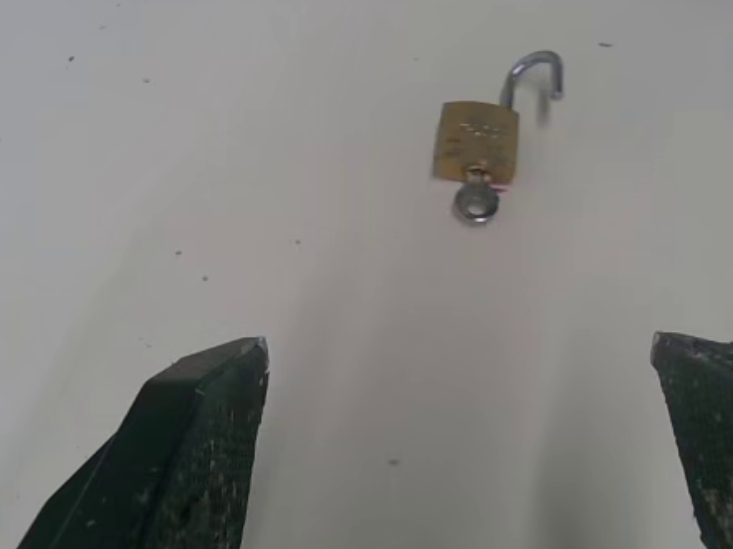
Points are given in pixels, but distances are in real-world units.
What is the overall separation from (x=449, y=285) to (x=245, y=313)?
0.054 metres

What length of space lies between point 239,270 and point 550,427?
0.092m

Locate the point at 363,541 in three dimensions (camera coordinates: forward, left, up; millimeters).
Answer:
(138, 1, -58)

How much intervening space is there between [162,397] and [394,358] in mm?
93

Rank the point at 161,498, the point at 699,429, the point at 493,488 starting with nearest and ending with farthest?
the point at 161,498 < the point at 699,429 < the point at 493,488

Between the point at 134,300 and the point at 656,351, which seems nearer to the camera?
the point at 656,351

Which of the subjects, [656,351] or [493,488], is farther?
[493,488]

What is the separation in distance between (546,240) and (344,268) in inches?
2.19

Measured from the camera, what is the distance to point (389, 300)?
0.568 feet

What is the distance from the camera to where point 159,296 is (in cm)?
18.0

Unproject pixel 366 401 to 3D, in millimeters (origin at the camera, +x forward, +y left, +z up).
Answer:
(158, 0, -31)

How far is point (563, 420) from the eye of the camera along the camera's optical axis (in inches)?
5.89

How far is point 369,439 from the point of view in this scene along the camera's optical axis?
0.152 metres

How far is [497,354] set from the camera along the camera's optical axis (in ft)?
0.529

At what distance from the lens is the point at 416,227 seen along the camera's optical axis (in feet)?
0.605

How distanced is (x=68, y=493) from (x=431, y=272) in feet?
0.400

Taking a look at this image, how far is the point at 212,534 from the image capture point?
0.075 meters

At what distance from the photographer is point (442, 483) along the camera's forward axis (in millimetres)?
145

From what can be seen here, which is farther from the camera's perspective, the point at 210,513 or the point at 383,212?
the point at 383,212

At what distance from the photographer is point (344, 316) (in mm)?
172

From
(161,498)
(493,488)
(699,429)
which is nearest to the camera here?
(161,498)

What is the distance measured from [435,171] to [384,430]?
0.259 ft

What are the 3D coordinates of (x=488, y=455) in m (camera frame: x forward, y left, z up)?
(0.148, -0.028, -0.042)
